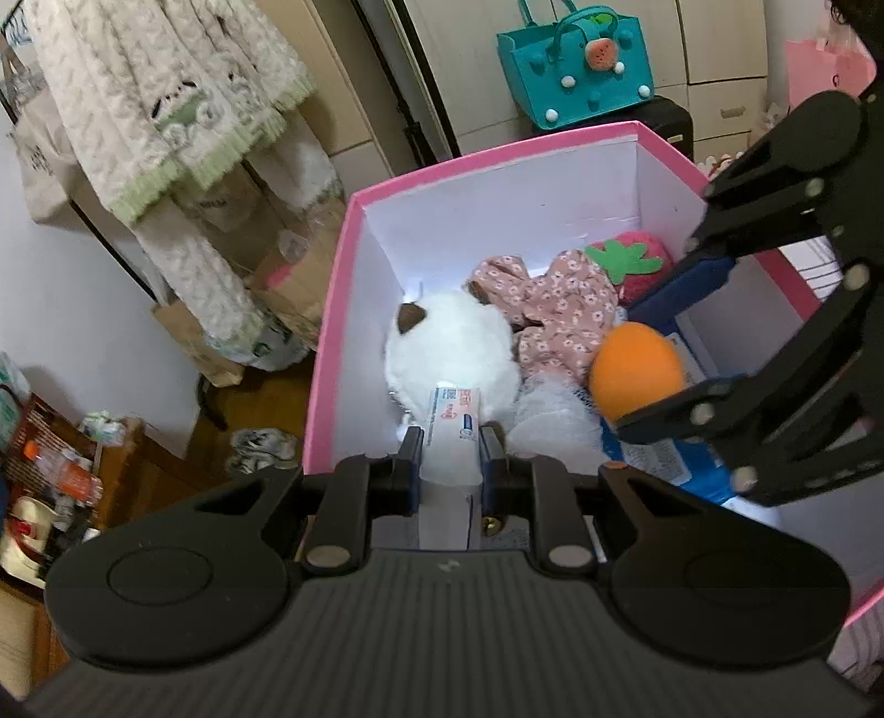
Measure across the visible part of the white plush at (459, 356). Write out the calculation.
Physical size ~ 7.0 cm
Edges: (385, 359), (512, 355)
Size in pixels = sqrt((512 - 385)**2 + (359 - 355)**2) = 127 px
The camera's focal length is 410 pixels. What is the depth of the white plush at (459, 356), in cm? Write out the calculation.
Depth = focal length * physical size / size in pixels = 410 * 7.0 / 127 = 22.6 cm
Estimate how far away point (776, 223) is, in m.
0.106
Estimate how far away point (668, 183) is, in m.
0.215
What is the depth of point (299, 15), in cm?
70.7
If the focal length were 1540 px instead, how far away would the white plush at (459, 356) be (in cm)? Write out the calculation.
Depth = focal length * physical size / size in pixels = 1540 * 7.0 / 127 = 84.9 cm
